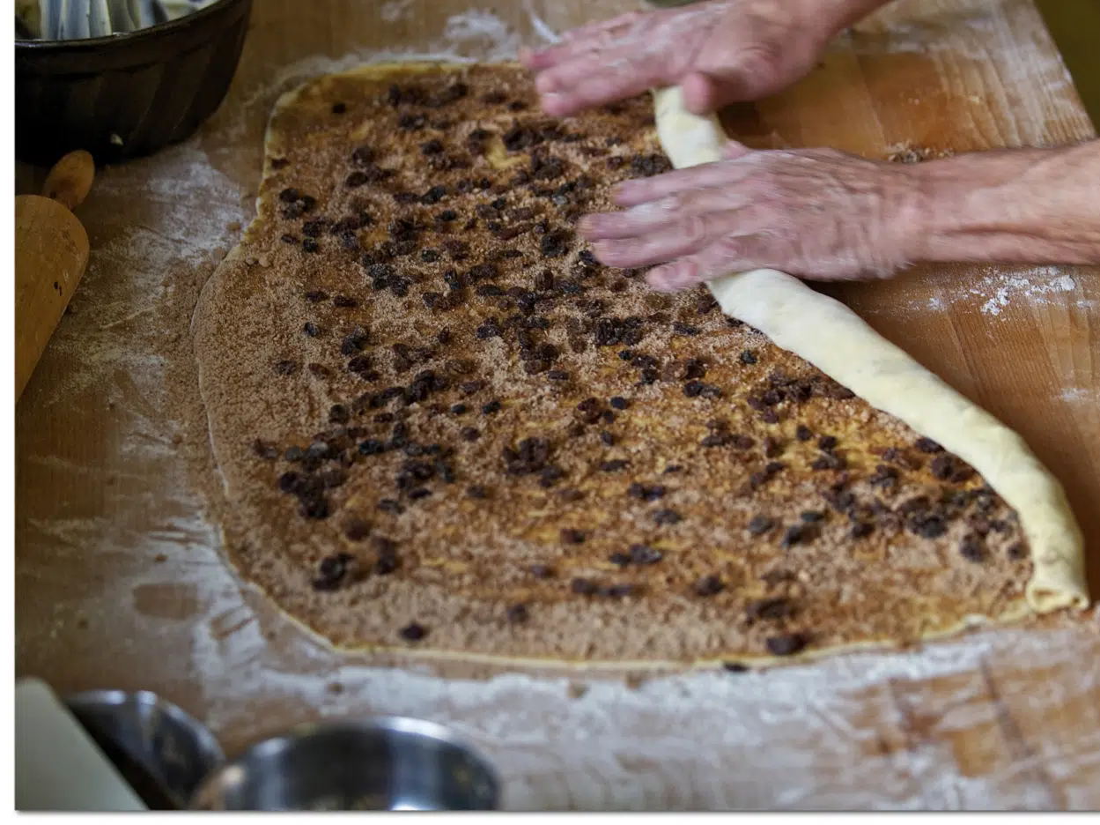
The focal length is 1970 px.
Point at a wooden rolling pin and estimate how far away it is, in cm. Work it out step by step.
Pixel: (48, 258)
Edges: (18, 399), (71, 153)
Span in pixels = sqrt((71 - 18)^2 + (399 - 153)^2) = 252 px
Real span ≈ 14.6 cm
Distance from the camera = focal length * real span / span in pixels = 1970 * 14.6 / 252 = 114.1 cm
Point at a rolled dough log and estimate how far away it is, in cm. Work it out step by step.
Pixel: (895, 381)
Edges: (653, 97), (1085, 606)
Span in pixels = sqrt((1085 - 653)^2 + (606 - 97)^2) = 668 px
Real span ≈ 37.3 cm
Distance from the camera = focal length * real span / span in pixels = 1970 * 37.3 / 668 = 110.0 cm
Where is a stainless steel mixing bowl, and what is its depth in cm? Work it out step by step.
Pixel: (357, 771)
Edges: (201, 785), (489, 766)
Span in pixels = sqrt((489 - 201)^2 + (785 - 766)^2) = 289 px
Real span ≈ 13.4 cm
Distance from the camera = focal length * real span / span in pixels = 1970 * 13.4 / 289 = 91.3 cm
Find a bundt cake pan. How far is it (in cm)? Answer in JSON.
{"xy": [151, 55], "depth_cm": 122.5}
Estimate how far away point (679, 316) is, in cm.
118.0
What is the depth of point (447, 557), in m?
1.027
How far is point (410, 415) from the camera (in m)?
1.102
